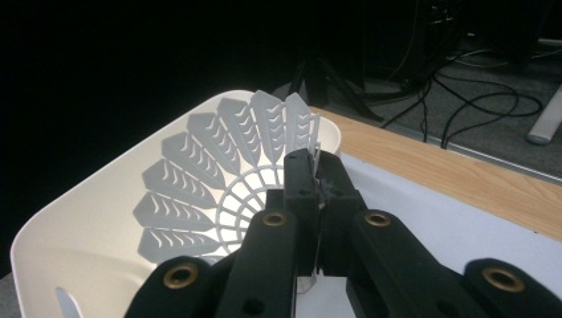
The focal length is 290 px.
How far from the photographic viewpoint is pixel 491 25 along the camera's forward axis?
1517 millimetres

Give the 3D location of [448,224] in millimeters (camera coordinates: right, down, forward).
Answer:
(188, 74, 321)

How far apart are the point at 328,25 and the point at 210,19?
554mm

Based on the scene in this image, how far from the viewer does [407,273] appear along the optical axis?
0.178ft

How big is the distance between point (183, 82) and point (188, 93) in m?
0.052

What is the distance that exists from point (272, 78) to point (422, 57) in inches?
29.32

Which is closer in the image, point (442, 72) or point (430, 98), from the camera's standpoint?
point (430, 98)

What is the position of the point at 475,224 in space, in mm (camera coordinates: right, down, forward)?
(214, 73, 314)

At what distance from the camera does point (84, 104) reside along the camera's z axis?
996 millimetres

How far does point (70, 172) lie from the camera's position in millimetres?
1058

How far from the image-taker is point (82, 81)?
3.173 ft

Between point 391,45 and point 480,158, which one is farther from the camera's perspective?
point 391,45

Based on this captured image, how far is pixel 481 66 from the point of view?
1.588m

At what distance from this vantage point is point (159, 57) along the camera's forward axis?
3.622 feet

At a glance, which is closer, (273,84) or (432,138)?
(432,138)

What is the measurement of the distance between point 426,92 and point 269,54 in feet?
2.822

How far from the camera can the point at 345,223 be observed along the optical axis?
78mm

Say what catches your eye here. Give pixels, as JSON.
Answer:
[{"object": "white plastic shuttlecock", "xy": [225, 175]}]
